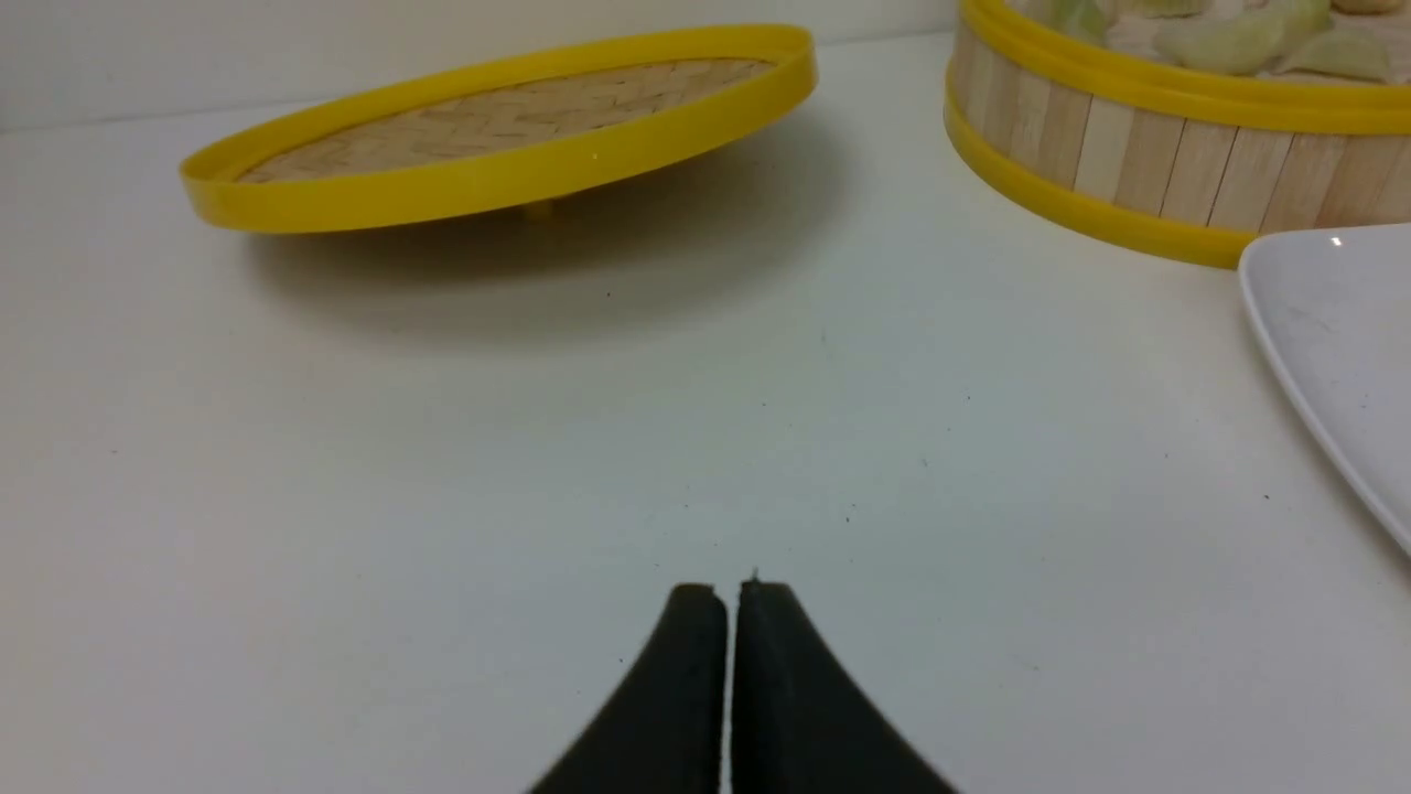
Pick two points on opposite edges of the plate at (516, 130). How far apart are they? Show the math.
Actual size ≈ 22.9 cm
Edges: (191, 200), (815, 69)
Apparent size = √((815 − 191)² + (200 − 69)²) = 638 px
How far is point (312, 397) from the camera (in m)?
0.356
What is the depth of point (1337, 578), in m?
0.281
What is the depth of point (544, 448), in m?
0.331
